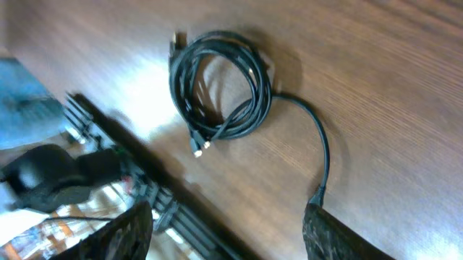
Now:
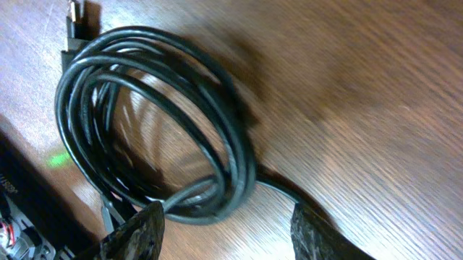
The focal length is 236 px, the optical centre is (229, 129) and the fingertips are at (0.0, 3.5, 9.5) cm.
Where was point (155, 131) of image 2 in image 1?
[218, 90]
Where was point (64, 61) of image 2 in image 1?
[169, 61]
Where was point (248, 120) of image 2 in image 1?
[265, 66]
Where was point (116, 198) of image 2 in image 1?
[199, 128]
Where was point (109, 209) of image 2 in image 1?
[195, 135]
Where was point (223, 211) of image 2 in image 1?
[257, 116]
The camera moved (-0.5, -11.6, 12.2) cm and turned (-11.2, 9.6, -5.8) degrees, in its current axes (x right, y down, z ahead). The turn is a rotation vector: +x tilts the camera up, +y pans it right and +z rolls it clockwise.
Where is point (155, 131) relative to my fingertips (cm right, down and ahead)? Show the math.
Match in image 1: (218, 90)
Lens distortion: small
With the camera's turn undone = (218, 90) rotated by (11.2, -9.6, 5.8) degrees = (183, 36)
Disparity in y = 36 − 131 = -95 px
Pixels from centre = 36 − 129 = -93 px
Depth = (focal length × move down − pixels from centre × move ahead) / disparity = (236 × (-11.6) − (-93) × 12.2) / (-95) = (-2737.6 − (-1134.6)) / (-95) = -1603 / (-95) = 16.9 cm
Right of the camera = (x − centre x) × depth / focal length = (155 − 229) × 16.9 / 236 = -5.3 cm
Down from the camera = (y − centre y) × depth / focal length = (131 − 129) × 16.9 / 236 = 0.1 cm
From the fingertips = (right, down, depth) − fingertips = (-5.3, 0.1, 16.9) − (0.0, 3.5, 9.5) = (-5.3, -3.4, 7.4) cm
Between the fingers? no
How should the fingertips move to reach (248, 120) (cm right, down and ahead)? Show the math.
Match in image 1: (265, 66)
Lens distortion: small
With the camera's turn undone = (265, 66) rotated by (11.2, -9.6, 5.8) degrees = (235, 17)
Disparity in y = 17 − 120 = -103 px
Pixels from centre = 17 − 129 = -112 px
Depth = (focal length × move down − pixels from centre × move ahead) / disparity = (236 × (-11.6) − (-112) × 12.2) / (-103) = (-2737.6 − (-1366.4)) / (-103) = -1371.2 / (-103) = 13.3 cm
Right of the camera = (x − centre x) × depth / focal length = (248 − 229) × 13.3 / 236 = 1.1 cm
Down from the camera = (y − centre y) × depth / focal length = (120 − 129) × 13.3 / 236 = -0.5 cm
From the fingertips = (right, down, depth) − fingertips = (1.1, -0.5, 13.3) − (0.0, 3.5, 9.5) = (1.1, -4.0, 3.8) cm
Between the fingers? no
